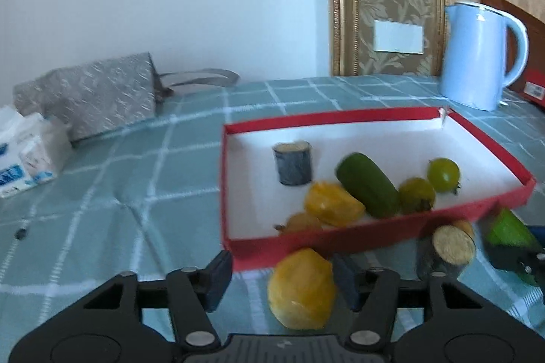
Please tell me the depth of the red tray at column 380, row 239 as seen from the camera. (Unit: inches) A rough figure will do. 7 in
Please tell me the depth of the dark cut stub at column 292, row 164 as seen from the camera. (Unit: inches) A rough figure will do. 10 in
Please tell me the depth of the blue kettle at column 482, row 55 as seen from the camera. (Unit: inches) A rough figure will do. 17 in
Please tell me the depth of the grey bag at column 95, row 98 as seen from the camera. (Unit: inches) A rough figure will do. 15 in
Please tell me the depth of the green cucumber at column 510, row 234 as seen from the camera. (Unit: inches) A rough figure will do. 6 in
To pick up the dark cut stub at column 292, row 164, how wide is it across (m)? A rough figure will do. 0.03 m
